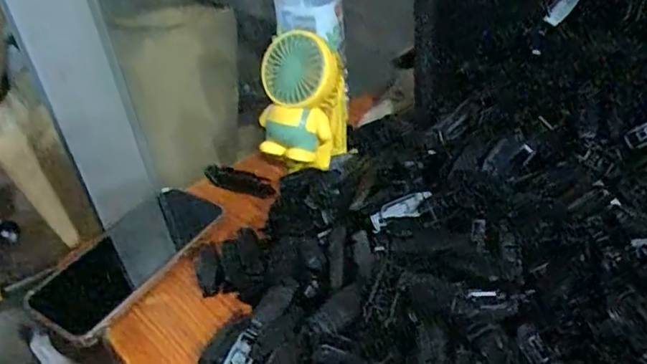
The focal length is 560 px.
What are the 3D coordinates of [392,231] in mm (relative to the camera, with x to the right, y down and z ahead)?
(47, 34, 388)

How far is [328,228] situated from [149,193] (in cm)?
20.5

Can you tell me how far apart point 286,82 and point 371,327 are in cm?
24.1

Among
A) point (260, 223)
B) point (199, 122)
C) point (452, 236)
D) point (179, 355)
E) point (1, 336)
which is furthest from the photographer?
point (1, 336)

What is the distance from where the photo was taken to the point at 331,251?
0.43 m

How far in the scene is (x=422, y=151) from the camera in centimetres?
45.8

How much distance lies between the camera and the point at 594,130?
1.510 ft

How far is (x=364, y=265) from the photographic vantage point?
389mm

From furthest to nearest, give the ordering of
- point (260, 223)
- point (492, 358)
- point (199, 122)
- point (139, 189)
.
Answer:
point (199, 122) > point (139, 189) > point (260, 223) > point (492, 358)

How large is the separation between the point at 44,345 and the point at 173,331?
1.892 feet

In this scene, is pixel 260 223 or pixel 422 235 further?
pixel 260 223

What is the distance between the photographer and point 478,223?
376 millimetres

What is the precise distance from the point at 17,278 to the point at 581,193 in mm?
1121

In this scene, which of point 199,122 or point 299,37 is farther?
point 199,122

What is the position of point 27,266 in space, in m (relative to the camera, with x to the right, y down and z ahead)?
(-0.610, 0.174, 1.156)

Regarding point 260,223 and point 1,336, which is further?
point 1,336

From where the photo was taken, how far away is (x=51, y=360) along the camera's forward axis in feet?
2.94

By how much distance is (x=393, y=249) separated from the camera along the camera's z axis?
14.89 inches

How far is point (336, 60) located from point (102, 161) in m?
0.24

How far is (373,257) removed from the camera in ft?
1.27

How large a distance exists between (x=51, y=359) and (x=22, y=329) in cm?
33.9

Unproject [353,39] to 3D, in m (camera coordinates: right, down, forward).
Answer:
(0.050, -0.238, 0.934)

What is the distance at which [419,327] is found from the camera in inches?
13.29
